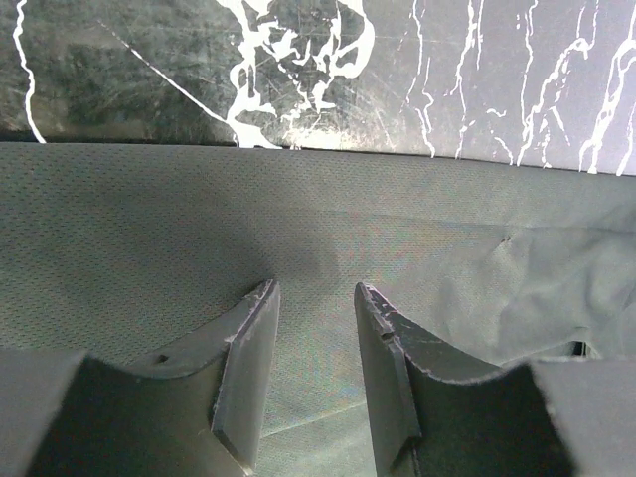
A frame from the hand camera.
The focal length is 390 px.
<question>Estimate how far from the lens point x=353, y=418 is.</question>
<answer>Approximately 20.5 cm</answer>
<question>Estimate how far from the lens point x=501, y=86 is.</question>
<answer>Approximately 17.9 cm</answer>
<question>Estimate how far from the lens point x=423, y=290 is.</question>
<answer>Approximately 19.8 cm</answer>
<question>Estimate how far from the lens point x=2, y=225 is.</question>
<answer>Approximately 10.4 cm</answer>
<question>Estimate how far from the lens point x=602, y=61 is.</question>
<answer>Approximately 21.1 cm</answer>
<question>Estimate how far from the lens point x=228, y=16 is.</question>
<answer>Approximately 11.4 cm</answer>
